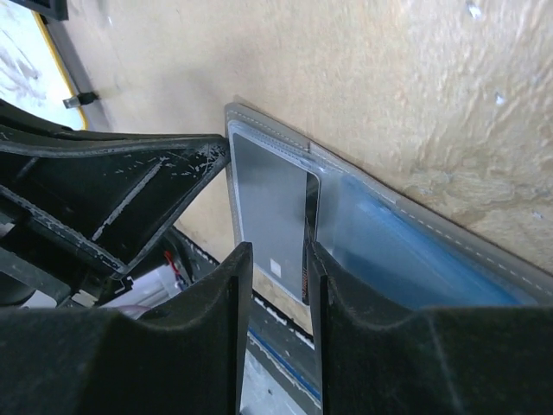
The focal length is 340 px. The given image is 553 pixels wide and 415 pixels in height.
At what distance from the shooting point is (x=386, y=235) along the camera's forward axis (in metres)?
0.122

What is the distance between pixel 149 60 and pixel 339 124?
0.183 meters

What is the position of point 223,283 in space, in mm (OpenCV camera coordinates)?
(-17, 20, 96)

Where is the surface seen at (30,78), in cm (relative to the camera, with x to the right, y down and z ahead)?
(-34.5, -18.3, 45.9)

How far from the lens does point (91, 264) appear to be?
0.527 feet

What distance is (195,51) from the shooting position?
0.180 m

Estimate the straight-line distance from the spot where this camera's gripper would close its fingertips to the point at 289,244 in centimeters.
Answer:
3.4

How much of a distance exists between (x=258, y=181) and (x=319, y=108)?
0.208 ft

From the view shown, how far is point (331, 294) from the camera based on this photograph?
0.088 metres

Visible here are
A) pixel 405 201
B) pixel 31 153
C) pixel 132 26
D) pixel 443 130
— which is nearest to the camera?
pixel 443 130

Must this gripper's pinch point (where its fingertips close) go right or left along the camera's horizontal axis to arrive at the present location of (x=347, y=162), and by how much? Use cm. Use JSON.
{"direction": "right", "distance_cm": 2.5}

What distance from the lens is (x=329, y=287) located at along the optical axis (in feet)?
0.306

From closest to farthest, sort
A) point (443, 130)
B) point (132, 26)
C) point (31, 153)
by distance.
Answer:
point (443, 130) → point (31, 153) → point (132, 26)

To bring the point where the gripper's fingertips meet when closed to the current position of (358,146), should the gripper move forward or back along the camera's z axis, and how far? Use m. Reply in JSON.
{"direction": "back", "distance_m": 0.033}

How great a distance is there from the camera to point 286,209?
16.9 centimetres

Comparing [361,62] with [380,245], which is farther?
[380,245]

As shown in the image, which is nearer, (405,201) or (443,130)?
(443,130)

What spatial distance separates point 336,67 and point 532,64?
0.182ft

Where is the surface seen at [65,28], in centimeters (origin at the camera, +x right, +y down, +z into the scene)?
(-27.9, -23.6, 43.1)

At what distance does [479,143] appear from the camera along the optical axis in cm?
8.4

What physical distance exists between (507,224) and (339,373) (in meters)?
0.058

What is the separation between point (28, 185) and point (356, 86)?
0.468ft

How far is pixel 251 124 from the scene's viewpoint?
0.162 metres

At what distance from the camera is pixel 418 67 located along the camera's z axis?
8.7cm

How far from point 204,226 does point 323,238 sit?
194 mm

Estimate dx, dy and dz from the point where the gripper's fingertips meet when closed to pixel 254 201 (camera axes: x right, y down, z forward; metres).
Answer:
(-0.014, -0.022, 0.041)

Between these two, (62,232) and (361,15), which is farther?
(62,232)
